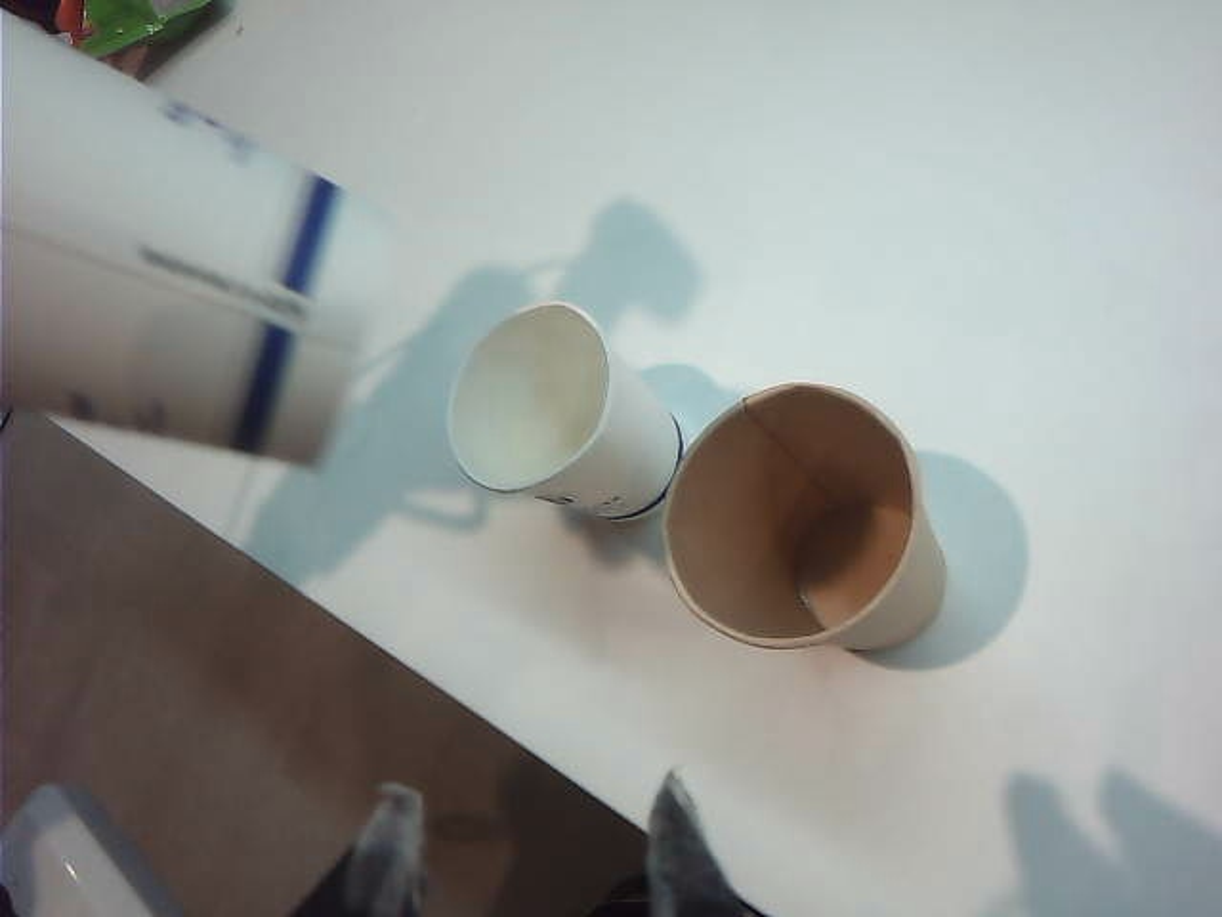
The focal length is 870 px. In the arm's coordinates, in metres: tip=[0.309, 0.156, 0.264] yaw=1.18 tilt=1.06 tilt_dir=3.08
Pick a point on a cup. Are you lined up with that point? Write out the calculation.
Cup: at (799, 535)
Going straight down, the gripper lands at: (949, 838)
Gap right in the picture ≈ -0.038 m
Gap up in the picture ≈ 0.102 m
Picture right, in the arm's axes = (cos(yaw), sin(yaw)) = (cos(1.18), sin(1.18)) = (0.381, 0.925)
Picture up, in the arm's axes = (-sin(yaw), cos(yaw)) = (-0.925, 0.381)
Move = gap right × picture right + gap up × picture up = -0.038 × (0.381, 0.925) + 0.102 × (-0.925, 0.381) = (-0.109, 0.004) m
Target = tip + move = (0.309, 0.156) + (-0.109, 0.004) = (0.200, 0.160) m
Distance to move = √((-0.109)² + 0.004²) = 0.109 m
Lined up (within 0.02 m)? 0.109 ≥ 0.02, so no
